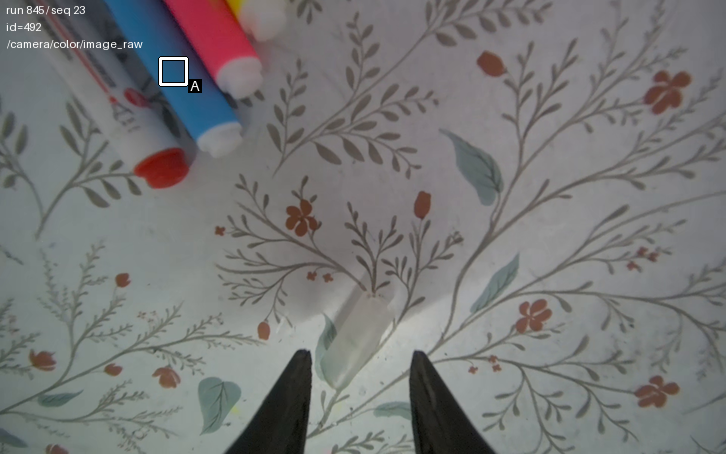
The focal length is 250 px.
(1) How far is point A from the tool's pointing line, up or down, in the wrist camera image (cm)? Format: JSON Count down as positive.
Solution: {"down_cm": -9.1}
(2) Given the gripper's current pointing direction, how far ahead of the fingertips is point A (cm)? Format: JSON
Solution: {"value_cm": 2.7}
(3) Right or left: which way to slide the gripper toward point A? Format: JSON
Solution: {"value": "left"}
